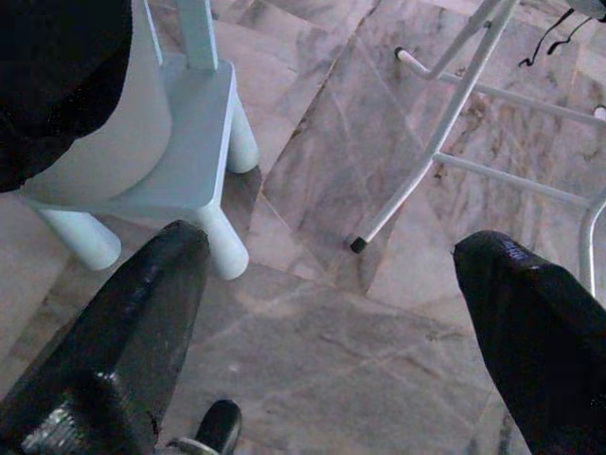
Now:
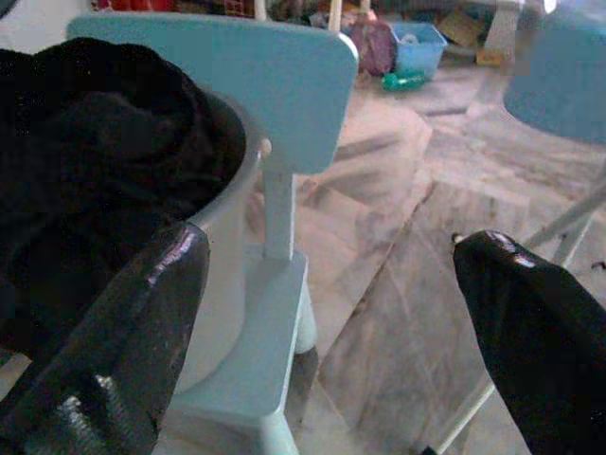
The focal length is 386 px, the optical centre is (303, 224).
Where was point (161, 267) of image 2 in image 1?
on the gripper
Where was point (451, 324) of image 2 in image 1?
[387, 137]
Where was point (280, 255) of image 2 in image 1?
[205, 65]
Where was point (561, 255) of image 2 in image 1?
[482, 51]
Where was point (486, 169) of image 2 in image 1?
out of view
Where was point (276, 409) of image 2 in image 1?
[212, 199]
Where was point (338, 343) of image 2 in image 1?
[280, 161]
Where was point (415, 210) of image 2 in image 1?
[359, 25]
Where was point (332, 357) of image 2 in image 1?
[275, 174]
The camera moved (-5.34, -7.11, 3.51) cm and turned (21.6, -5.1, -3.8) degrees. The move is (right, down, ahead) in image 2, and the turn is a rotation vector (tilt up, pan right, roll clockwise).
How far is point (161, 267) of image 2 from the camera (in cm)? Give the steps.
In image 1: it moves with the camera, so can't triangulate
Depth by eye ≈ 7.4 cm
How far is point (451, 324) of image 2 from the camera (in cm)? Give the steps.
In image 1: (387, 137)
Lens distortion: small
Corrected for the turn = (387, 137) rotated by (-21.6, 5.1, 3.8) degrees = (424, 291)
Disparity in y = 291 - 324 = -33 px
Pixels from centre = 291 - 224 = 67 px
Depth = (focal length × move down - pixels from centre × move ahead) / disparity = (386 × (-7.11) - 67 × 3.51) / (-33) = (-2744.46 - 235.17) / (-33) = -2979.63 / (-33) = 90.3 cm
